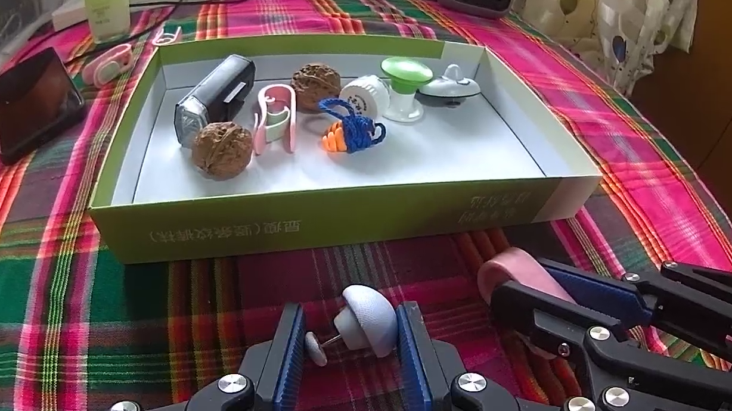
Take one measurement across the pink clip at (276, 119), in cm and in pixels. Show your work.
Physical span ~ 2.2 cm
Edges: (254, 119), (295, 119)
Apparent span = 295 - 254 = 41 px
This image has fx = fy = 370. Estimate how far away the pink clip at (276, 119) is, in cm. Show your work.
Depth = focal length * physical span / apparent span = 370 * 2.2 / 41 = 19.9 cm
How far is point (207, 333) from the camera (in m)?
0.126
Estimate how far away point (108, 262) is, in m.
0.137
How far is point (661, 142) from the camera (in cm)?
29.8
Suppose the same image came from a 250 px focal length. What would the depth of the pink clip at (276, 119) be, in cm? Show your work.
Depth = focal length * physical span / apparent span = 250 * 2.2 / 41 = 13.4 cm
